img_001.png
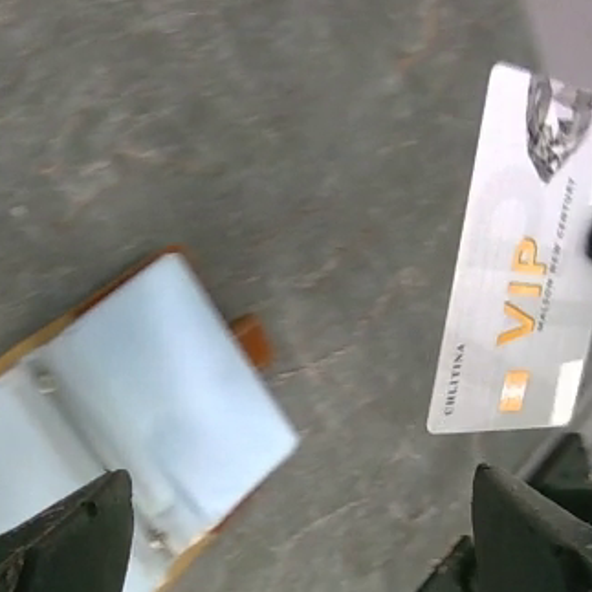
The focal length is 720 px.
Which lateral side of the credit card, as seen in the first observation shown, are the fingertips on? Left.
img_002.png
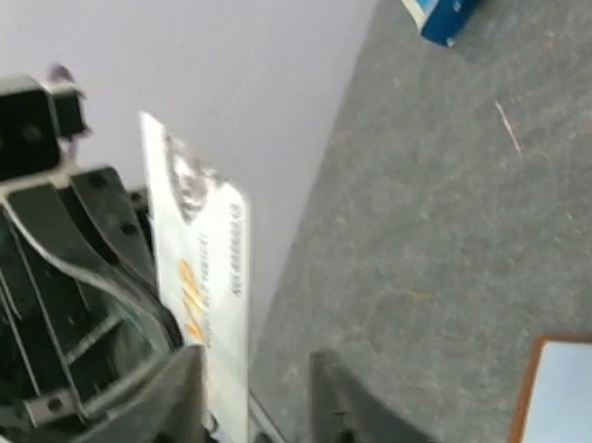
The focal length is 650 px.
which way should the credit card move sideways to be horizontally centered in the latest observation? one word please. Right.
